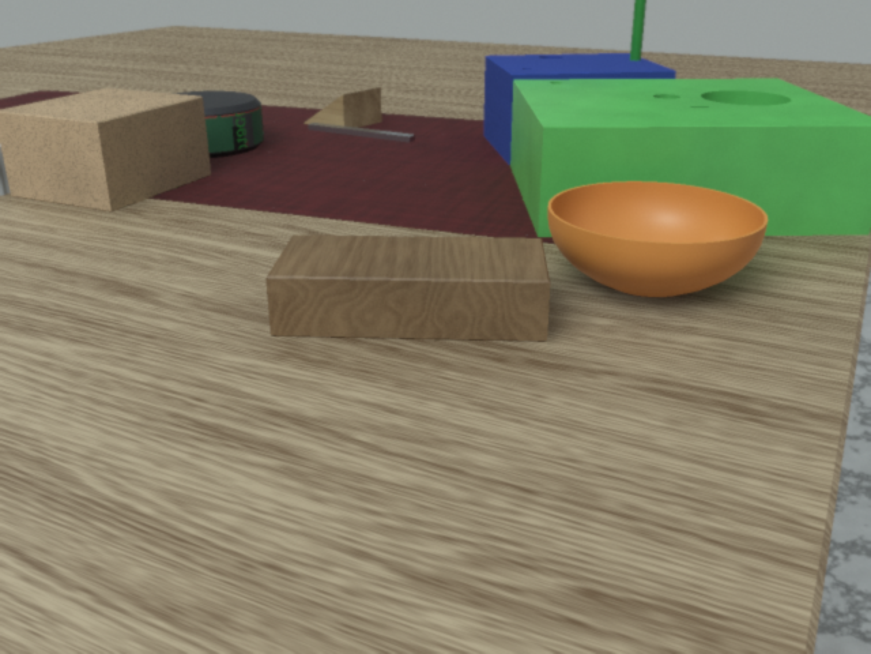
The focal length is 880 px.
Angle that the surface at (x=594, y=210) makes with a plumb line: 21°
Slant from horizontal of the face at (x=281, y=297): 90°
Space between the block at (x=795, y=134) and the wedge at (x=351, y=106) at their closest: 6.8 inches
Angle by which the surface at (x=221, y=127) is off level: 90°
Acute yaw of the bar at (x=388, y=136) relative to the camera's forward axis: 60°
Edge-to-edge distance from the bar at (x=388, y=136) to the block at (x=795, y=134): 4.1 inches
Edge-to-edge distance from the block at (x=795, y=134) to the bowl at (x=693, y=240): 0.7 inches
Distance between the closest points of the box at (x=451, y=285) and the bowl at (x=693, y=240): 0.3 inches
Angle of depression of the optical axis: 24°
